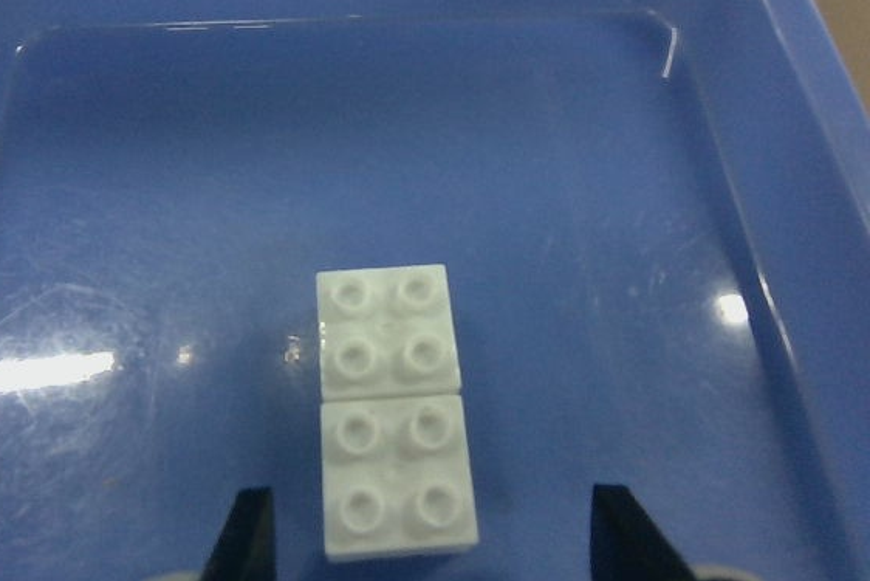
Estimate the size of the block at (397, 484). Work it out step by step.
Actual size ≈ 3.2 cm
Endpoints: (392, 399), (402, 555)
Apparent size = √((402 − 392)² + (555 − 399)²) = 156 px
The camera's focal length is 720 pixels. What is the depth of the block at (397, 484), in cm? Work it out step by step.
Distance = focal length × actual size / apparent size = 720 × 3.2 / 156 = 14.8 cm
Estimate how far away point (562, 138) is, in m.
0.219
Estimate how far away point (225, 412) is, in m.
0.178
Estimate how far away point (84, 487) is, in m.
0.169
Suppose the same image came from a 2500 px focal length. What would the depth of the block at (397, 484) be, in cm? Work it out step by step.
Distance = focal length × actual size / apparent size = 2500 × 3.2 / 156 = 51.3 cm
